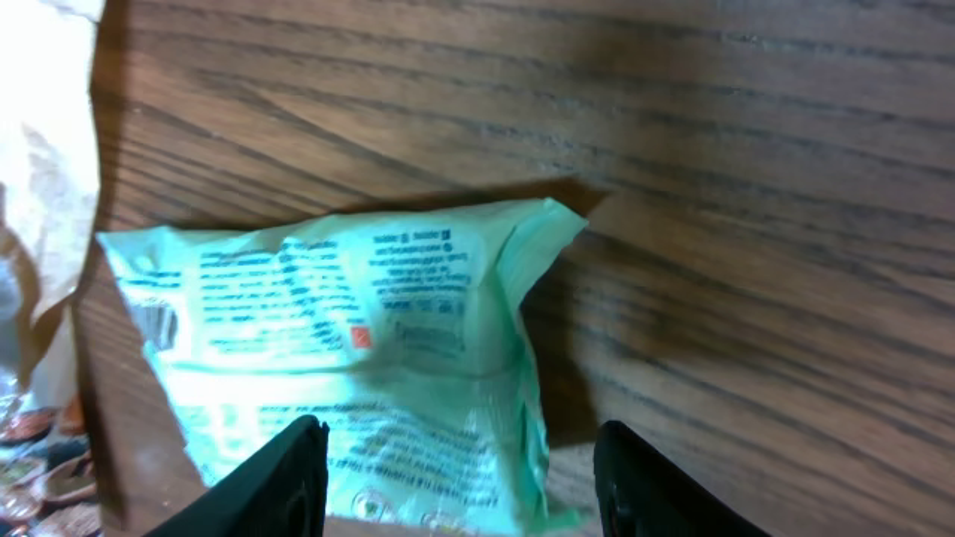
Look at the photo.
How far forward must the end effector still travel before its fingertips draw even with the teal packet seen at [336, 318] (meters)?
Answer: 0.025 m
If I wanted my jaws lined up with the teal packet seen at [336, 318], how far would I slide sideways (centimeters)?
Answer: 3.2 cm to the left
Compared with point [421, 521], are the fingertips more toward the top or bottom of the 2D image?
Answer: top
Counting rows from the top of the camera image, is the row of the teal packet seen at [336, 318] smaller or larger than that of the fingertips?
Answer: smaller
